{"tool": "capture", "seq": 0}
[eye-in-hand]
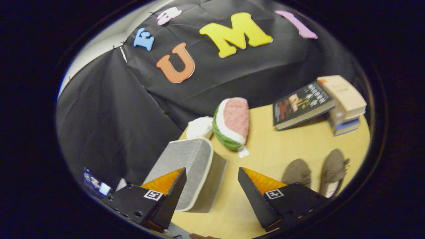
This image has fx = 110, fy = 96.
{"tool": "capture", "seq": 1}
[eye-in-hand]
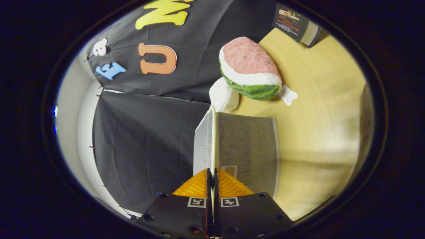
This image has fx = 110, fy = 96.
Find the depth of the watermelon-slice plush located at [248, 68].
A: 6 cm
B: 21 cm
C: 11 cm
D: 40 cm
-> B: 21 cm
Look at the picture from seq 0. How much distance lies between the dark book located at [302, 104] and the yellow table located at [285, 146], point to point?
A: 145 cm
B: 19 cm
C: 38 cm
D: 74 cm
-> B: 19 cm
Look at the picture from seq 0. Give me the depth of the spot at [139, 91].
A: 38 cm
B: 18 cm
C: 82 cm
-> C: 82 cm
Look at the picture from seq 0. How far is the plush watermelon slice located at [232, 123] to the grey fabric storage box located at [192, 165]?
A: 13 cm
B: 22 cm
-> B: 22 cm
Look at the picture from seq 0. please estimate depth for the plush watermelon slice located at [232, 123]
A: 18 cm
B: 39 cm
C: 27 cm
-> B: 39 cm
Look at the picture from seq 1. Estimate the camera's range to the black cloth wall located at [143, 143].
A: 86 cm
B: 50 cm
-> A: 86 cm
